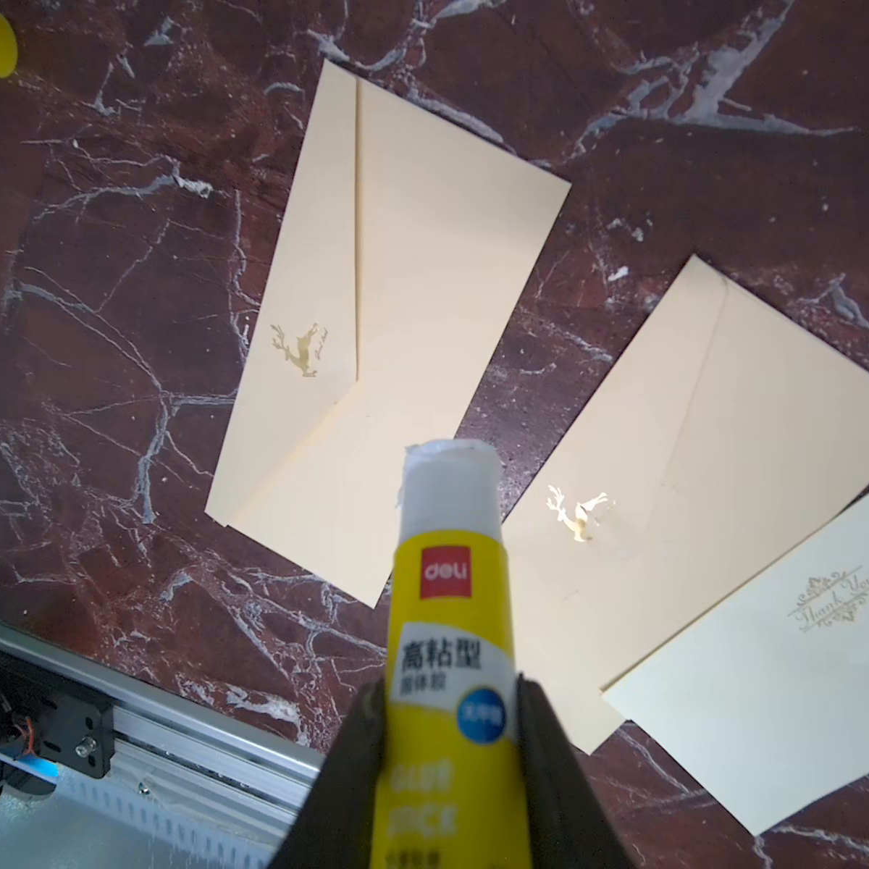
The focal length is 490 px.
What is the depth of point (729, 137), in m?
0.18
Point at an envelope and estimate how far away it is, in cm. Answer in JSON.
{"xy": [417, 212], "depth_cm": 20.8}
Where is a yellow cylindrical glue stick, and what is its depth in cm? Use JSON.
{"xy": [451, 786], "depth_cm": 7.0}
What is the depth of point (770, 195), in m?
0.18
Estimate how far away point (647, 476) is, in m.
0.22
